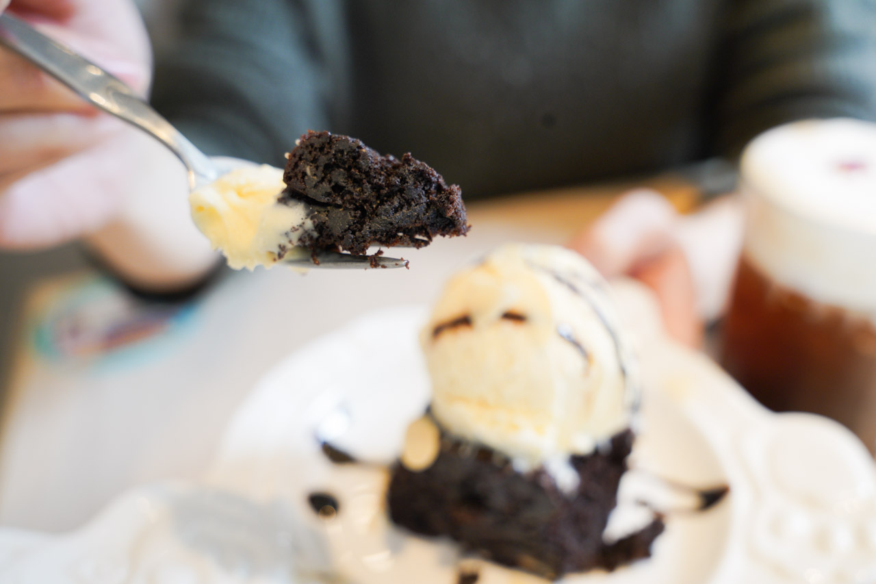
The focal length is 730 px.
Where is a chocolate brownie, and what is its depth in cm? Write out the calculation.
Position in the image: (519, 506)
Edge pixels: (390, 491), (660, 528)
Apparent size = √((660 − 390)² + (528 − 491)²) = 273 px
Actual size ≈ 7.7 cm
Distance = focal length × actual size / apparent size = 730 × 7.7 / 273 = 20.6 cm
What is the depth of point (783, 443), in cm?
21.2
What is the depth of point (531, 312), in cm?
19.9
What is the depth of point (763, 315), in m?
0.247
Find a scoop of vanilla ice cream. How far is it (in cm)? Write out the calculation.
Position in the image: (529, 355)
Edge pixels: (478, 264), (585, 453)
Apparent size = √((585 − 478)² + (453 − 264)²) = 217 px
Actual size ≈ 6.0 cm
Distance = focal length × actual size / apparent size = 730 × 6.0 / 217 = 20.2 cm
